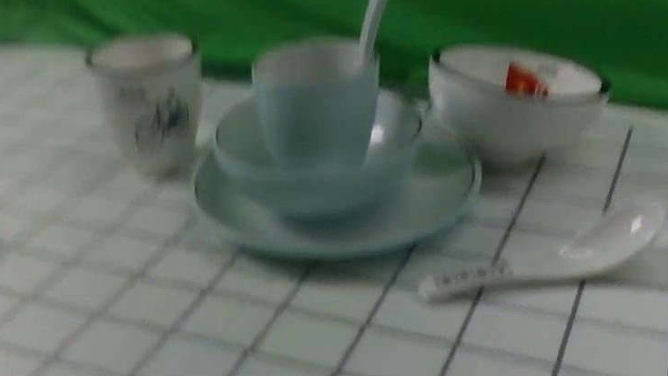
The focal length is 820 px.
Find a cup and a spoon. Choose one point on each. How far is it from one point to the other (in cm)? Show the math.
Cup: at (145, 65), depth ≈ 58.3 cm
Spoon: at (605, 245), depth ≈ 44.6 cm
Offset across the image ≈ 30.5 cm
Depth offset = 58.3 - 44.6 = 13.7 cm
Distance = √(offset across the image² + depth offset²) = √(30.5² + 13.7²) = 33.4 cm
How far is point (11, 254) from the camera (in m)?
0.517
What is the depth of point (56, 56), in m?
0.822
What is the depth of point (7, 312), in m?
0.463
